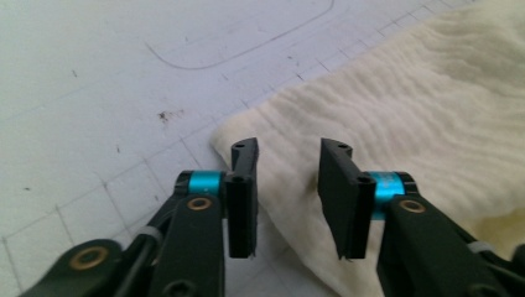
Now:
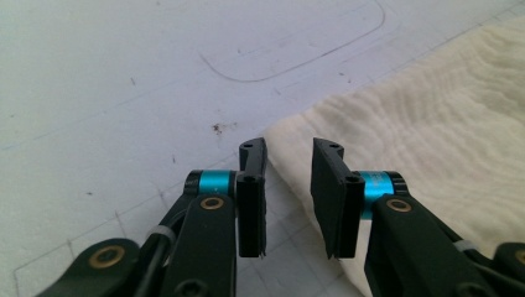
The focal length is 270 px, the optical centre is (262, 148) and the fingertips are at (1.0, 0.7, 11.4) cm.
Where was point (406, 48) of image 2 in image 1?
[354, 30]
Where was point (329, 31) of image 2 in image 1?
[279, 16]
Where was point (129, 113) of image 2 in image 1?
[70, 105]
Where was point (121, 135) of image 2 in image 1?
[62, 128]
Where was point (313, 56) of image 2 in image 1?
[262, 41]
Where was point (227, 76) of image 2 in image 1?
[173, 64]
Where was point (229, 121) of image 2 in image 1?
[176, 109]
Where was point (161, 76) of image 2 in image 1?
[105, 67]
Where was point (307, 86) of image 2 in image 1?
[256, 70]
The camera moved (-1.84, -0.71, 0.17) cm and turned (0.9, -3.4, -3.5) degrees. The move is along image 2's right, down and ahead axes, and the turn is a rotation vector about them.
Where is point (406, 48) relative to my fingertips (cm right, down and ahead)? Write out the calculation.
In image 1: (354, 30)
Lens distortion: small
With the camera's turn undone = (354, 30) rotated by (-0.9, 3.4, 3.5) degrees = (379, 39)
Disparity in x = 379 - 406 = -27 px
Pixels from centre = 379 - 262 = 117 px
Depth = (focal length * move right - pixels from centre * move ahead) / disparity = (270 * (-1.84) - 117 * 0.17) / (-27) = (-496.8 - 19.89) / (-27) = -516.69 / (-27) = 19.1 cm
Right of the camera = (x - centre x) * depth / focal length = (406 - 262) * 19.1 / 270 = 10.2 cm
Down from the camera = (y - centre y) * depth / focal length = (48 - 148) * 19.1 / 270 = -7.1 cm
Offset = (right, down, depth) - fingertips = (10.2, -7.1, 19.1) - (1.0, 0.7, 11.4) = (9.2, -7.8, 7.7) cm
Would the fingertips close on that exact spot? no
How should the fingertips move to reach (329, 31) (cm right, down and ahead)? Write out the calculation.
In image 1: (279, 16)
Lens distortion: small
With the camera's turn undone = (279, 16) rotated by (-0.9, 3.4, 3.5) degrees = (303, 22)
Disparity in x = 303 - 329 = -26 px
Pixels from centre = 303 - 262 = 41 px
Depth = (focal length * move right - pixels from centre * move ahead) / disparity = (270 * (-1.84) - 41 * 0.17) / (-26) = (-496.8 - 6.97) / (-26) = -503.77 / (-26) = 19.4 cm
Right of the camera = (x - centre x) * depth / focal length = (329 - 262) * 19.4 / 270 = 4.8 cm
Down from the camera = (y - centre y) * depth / focal length = (31 - 148) * 19.4 / 270 = -8.4 cm
Offset = (right, down, depth) - fingertips = (4.8, -8.4, 19.4) - (1.0, 0.7, 11.4) = (3.8, -9.1, 8.0) cm
Would the fingertips close on that exact spot? no
